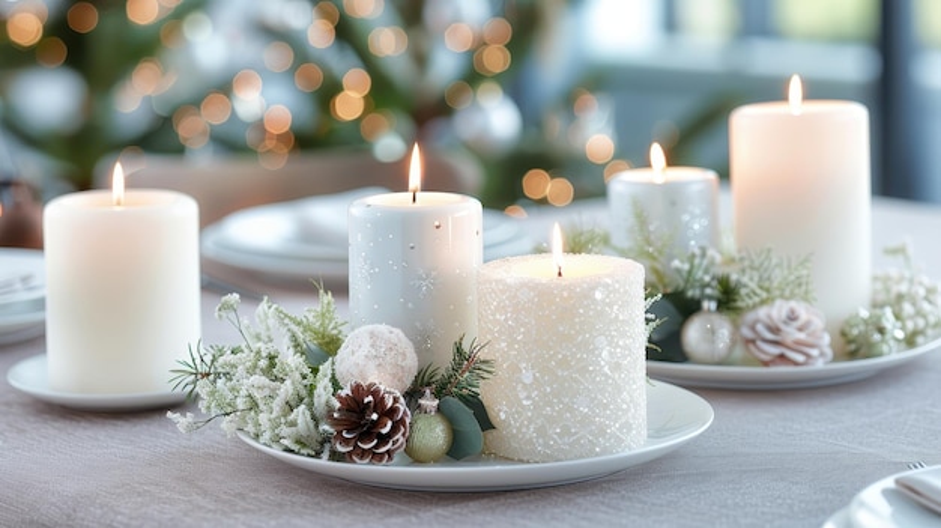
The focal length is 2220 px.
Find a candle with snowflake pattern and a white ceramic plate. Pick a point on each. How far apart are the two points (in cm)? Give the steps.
Candle with snowflake pattern: pixel (417, 265), depth: about 122.8 cm
White ceramic plate: pixel (501, 473), depth: about 113.2 cm
Offset across the image: about 11.5 cm
Depth offset = 122.8 - 113.2 = 9.6 cm
Total distance = sqrt(offset across the image^2 + depth offset^2) = sqrt(11.5^2 + 9.6^2) = 15.0 cm
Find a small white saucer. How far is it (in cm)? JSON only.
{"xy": [42, 391], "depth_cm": 134.5}
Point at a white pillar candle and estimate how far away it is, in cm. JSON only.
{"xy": [807, 191], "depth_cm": 140.4}
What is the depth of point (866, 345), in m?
1.386
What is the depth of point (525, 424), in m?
1.167
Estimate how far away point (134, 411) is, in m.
1.346
